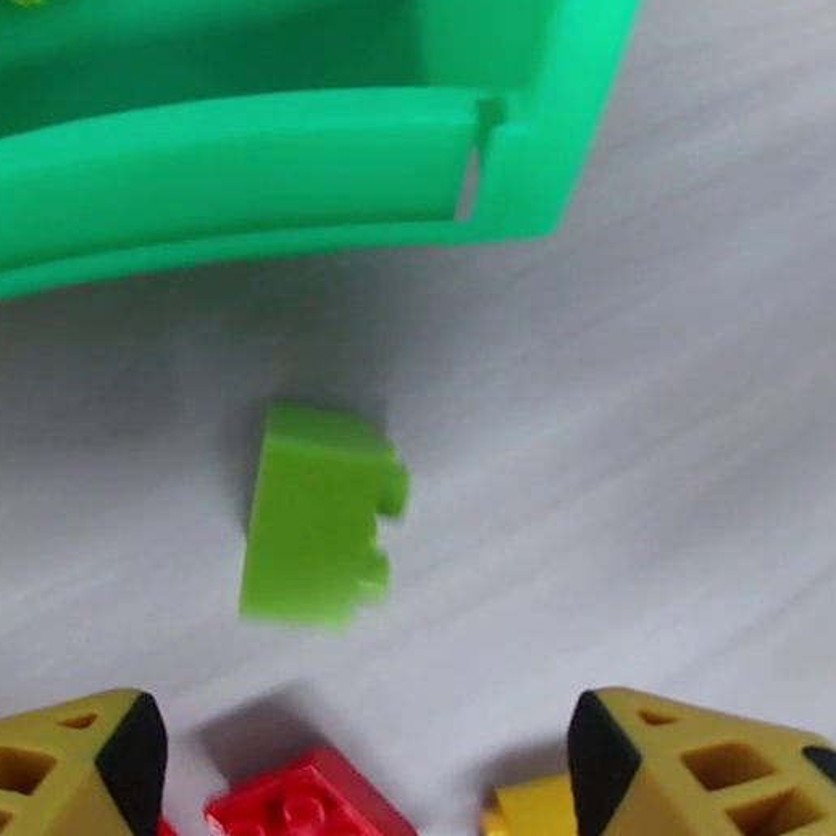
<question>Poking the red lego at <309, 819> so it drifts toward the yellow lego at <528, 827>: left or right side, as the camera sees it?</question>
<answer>left</answer>
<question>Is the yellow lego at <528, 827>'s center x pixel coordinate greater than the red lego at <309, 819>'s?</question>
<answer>yes</answer>
